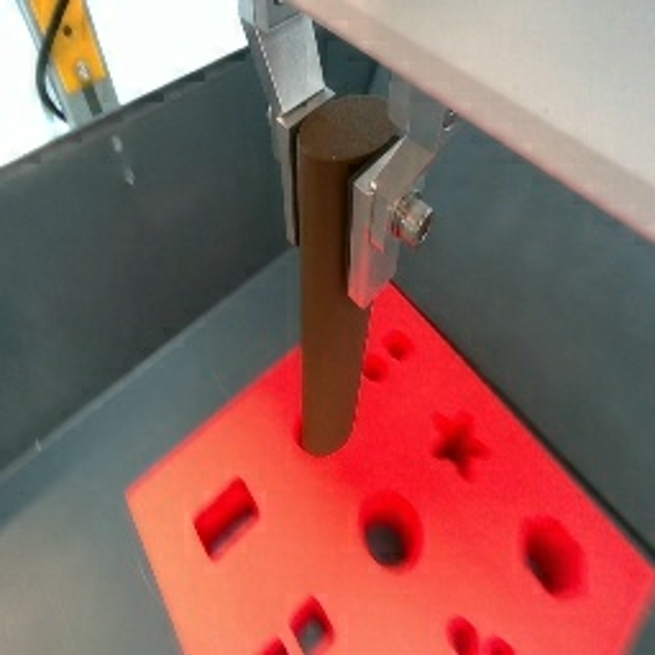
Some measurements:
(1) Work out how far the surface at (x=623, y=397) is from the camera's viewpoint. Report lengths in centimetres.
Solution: 28.7 cm.
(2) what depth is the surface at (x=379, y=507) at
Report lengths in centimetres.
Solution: 26.2 cm.
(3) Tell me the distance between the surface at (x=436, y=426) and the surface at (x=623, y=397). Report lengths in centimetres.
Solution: 14.0 cm.
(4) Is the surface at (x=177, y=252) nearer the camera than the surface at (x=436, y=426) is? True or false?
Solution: False.
